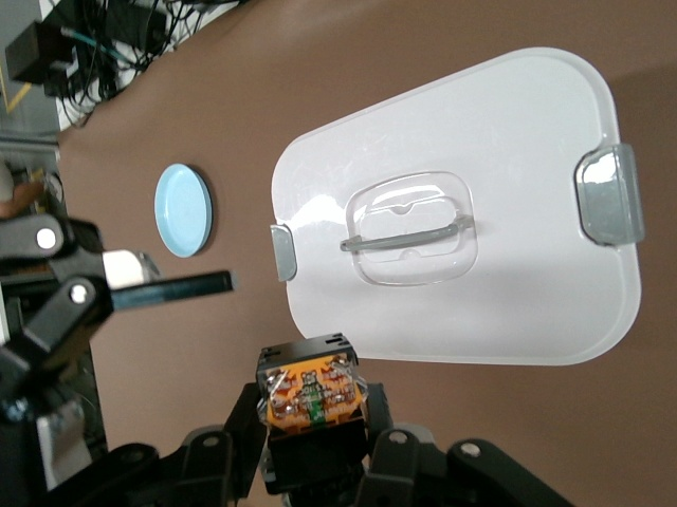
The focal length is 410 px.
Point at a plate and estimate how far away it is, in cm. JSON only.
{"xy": [182, 192], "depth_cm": 83.2}
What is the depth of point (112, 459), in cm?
10.5
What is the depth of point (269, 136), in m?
0.674
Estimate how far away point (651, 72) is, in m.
0.370
